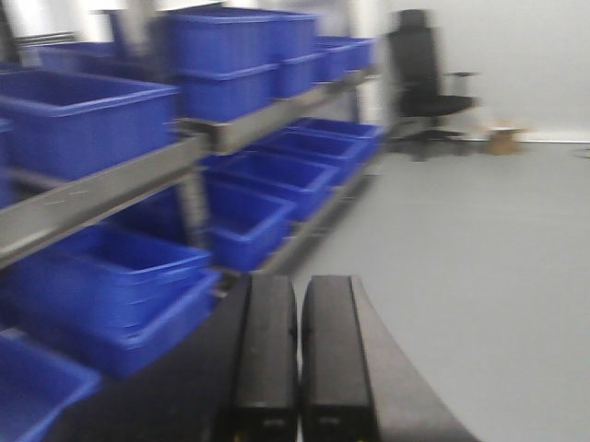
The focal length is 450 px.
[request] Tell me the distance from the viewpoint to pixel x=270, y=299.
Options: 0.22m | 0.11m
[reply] 0.11m
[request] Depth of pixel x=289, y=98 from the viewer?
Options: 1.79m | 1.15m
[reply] 1.79m
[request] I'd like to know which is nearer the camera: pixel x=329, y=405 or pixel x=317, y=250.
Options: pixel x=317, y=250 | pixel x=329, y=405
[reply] pixel x=329, y=405
